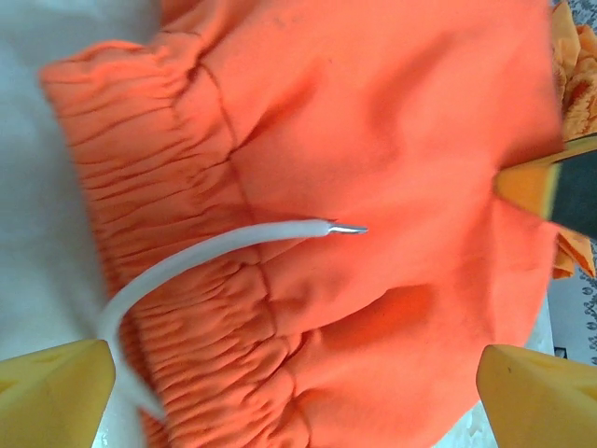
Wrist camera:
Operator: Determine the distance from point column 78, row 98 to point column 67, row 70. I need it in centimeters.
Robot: 0.7 cm
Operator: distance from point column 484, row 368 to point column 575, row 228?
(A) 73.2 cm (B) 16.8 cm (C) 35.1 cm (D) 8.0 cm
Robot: B
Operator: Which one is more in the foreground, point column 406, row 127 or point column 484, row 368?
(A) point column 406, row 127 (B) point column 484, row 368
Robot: B
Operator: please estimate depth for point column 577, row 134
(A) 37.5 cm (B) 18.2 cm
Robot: A
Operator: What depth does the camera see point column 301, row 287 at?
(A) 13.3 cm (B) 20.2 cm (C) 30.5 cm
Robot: A
